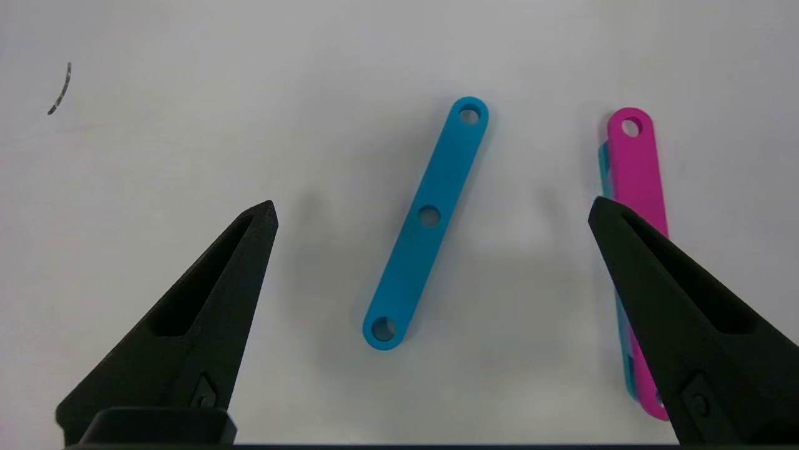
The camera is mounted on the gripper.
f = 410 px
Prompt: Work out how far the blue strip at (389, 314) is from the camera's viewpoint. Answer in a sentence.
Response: It's roughly 6.5in from the lens.

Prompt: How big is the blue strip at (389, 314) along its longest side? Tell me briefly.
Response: Around 4.6in long.

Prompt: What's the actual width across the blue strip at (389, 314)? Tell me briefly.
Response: 0.7in wide.

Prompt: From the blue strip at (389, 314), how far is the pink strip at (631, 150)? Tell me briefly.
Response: Looks like 5.0in.

